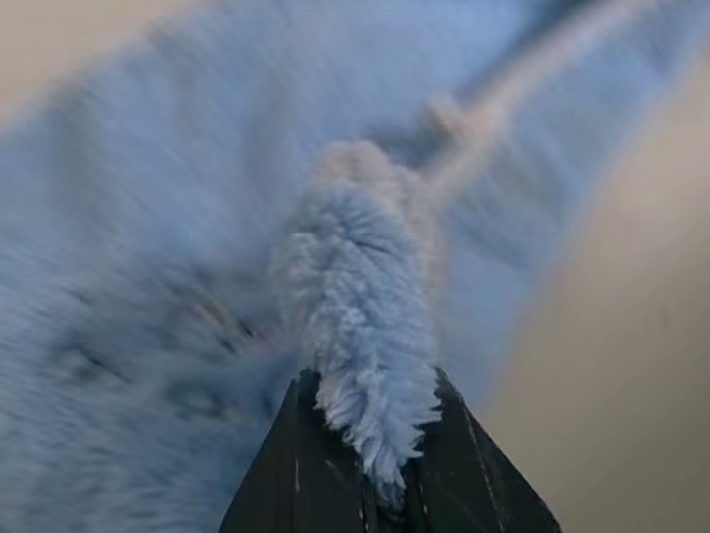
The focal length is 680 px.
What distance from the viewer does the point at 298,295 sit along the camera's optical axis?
0.072 meters

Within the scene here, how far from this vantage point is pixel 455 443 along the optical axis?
0.068 metres

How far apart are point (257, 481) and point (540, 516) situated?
0.027 metres

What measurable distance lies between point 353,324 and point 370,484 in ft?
0.053

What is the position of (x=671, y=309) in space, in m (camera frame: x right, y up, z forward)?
(0.109, -0.015, 0.240)

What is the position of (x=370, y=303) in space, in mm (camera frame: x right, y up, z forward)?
(2, -4, 71)

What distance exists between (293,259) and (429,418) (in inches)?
0.88

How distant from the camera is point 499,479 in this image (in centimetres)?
6.6

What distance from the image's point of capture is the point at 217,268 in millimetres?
153

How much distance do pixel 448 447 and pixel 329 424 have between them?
0.040 feet

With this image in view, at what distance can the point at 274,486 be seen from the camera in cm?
6.4

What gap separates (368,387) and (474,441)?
0.041ft

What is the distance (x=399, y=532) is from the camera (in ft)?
0.207

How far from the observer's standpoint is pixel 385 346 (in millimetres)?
69

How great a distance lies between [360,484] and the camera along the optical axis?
0.064 m

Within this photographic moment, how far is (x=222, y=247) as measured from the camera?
159mm

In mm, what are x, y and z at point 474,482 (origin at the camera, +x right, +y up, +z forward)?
(12, -21, 65)

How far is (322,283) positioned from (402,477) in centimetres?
2.1
